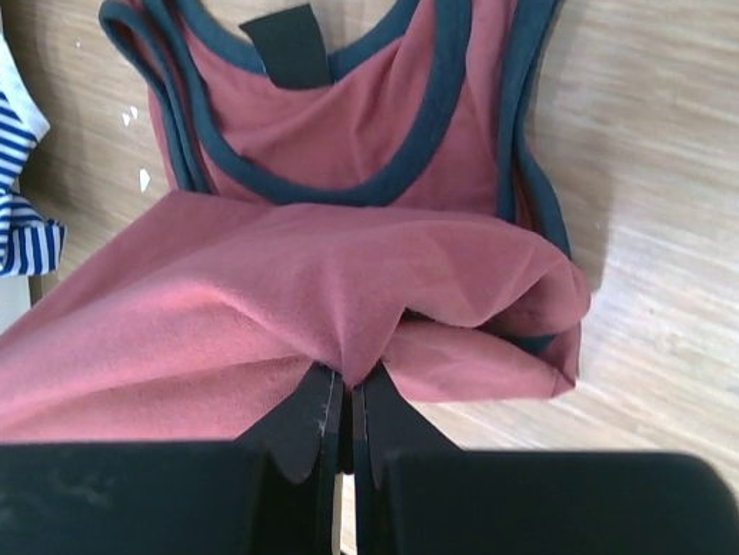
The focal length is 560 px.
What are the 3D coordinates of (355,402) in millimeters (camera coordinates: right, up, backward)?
(-3, -23, -103)

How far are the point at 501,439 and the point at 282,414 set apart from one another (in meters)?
0.24

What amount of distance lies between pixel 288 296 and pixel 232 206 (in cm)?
18.1

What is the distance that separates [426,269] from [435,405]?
18.0 centimetres

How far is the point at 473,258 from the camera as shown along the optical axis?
179mm

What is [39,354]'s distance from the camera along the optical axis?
0.19 metres

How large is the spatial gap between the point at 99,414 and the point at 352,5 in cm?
21.4

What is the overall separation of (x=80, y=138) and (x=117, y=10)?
0.12m

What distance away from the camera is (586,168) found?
0.803 feet

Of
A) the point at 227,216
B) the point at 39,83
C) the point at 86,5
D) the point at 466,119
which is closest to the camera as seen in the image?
the point at 466,119

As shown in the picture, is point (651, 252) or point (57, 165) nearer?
point (651, 252)

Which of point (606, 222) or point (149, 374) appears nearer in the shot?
point (149, 374)

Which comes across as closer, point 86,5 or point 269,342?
point 269,342

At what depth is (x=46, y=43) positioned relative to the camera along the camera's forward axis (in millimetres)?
387

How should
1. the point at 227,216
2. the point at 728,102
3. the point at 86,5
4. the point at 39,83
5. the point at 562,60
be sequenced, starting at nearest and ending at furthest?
the point at 728,102
the point at 562,60
the point at 227,216
the point at 86,5
the point at 39,83

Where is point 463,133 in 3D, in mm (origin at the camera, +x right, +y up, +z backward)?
(44, 67, -265)

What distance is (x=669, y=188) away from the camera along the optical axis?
23.2 cm

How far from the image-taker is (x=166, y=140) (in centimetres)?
34.8

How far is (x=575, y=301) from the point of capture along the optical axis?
0.24m

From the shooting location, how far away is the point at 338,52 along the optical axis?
282 millimetres

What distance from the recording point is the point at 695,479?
0.03 meters

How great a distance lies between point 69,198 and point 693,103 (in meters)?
0.42

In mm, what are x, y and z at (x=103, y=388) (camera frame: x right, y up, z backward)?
(-86, -36, -178)
